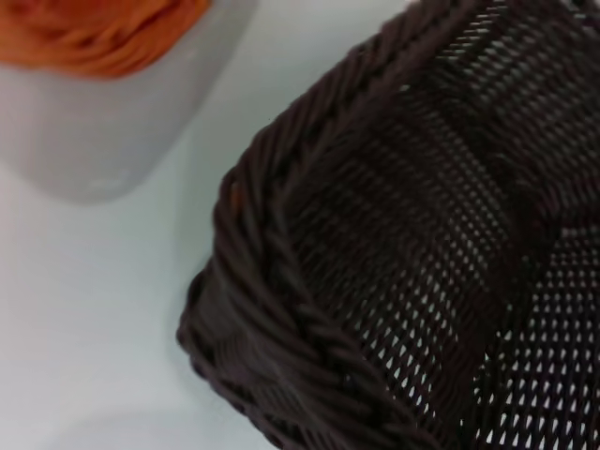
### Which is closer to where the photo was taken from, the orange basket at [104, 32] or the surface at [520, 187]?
the orange basket at [104, 32]

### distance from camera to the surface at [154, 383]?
around 24.6 cm

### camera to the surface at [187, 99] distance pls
around 27.5 cm

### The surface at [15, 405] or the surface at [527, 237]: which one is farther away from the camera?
the surface at [527, 237]

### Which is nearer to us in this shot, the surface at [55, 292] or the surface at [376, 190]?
the surface at [55, 292]

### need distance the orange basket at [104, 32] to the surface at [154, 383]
around 15.0 cm

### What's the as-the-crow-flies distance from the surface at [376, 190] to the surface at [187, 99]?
around 11.6 cm

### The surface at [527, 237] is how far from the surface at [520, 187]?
around 3.2 cm

